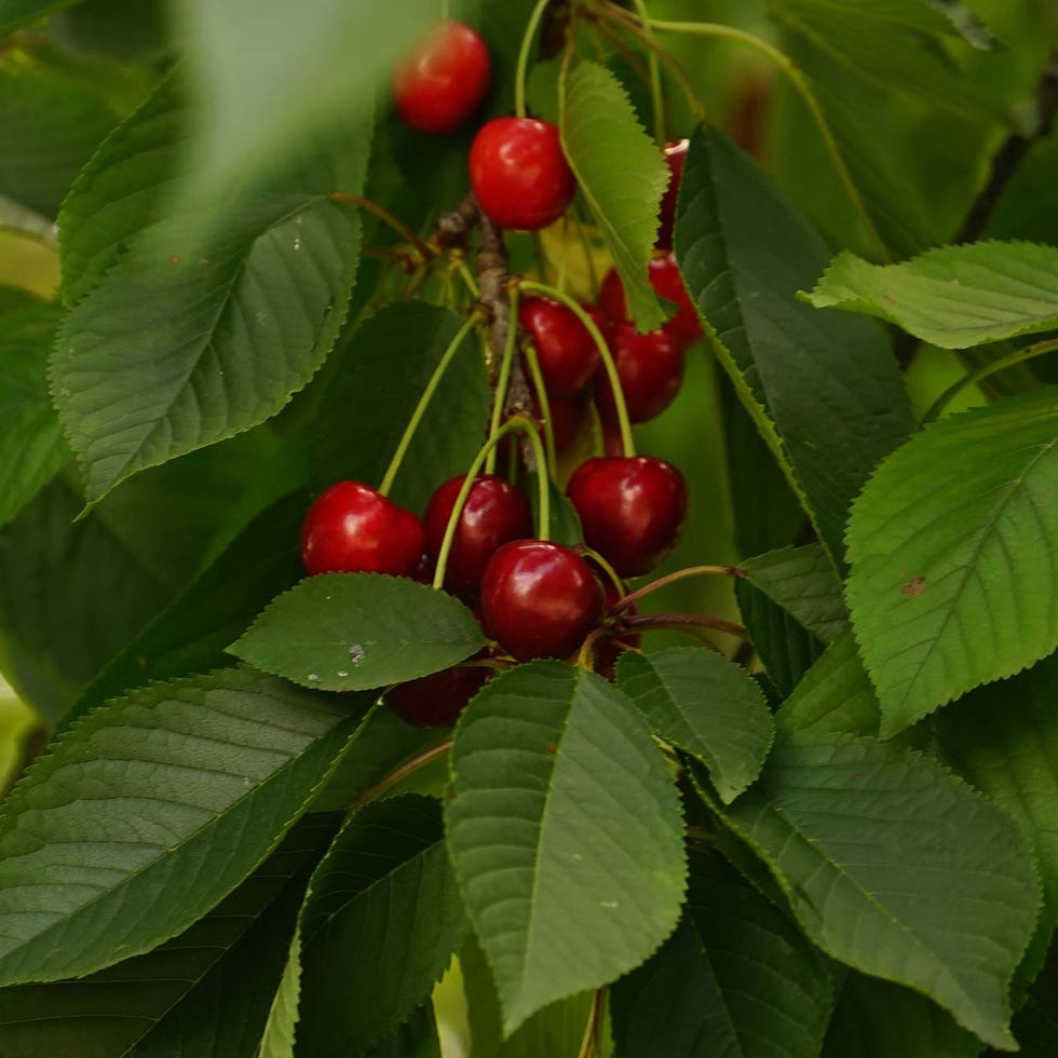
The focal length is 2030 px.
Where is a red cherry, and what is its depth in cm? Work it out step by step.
Location: (360, 533)
Opposite edges: (301, 525), (422, 543)
Span in the image = √((422 - 301)² + (543 - 525)²) = 122 px
True span ≈ 2.3 cm
Distance from the camera = focal length · true span / span in the image = 2030 · 2.3 / 122 = 38.3 cm
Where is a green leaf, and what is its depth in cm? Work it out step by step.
Location: (783, 339)
Opposite edges: (695, 135), (841, 556)
Span in the image = √((841 - 695)² + (556 - 135)²) = 446 px
True span ≈ 8.7 cm
Distance from the camera = focal length · true span / span in the image = 2030 · 8.7 / 446 = 39.6 cm
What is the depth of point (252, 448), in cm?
50.2
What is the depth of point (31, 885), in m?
0.34
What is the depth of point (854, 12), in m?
0.45
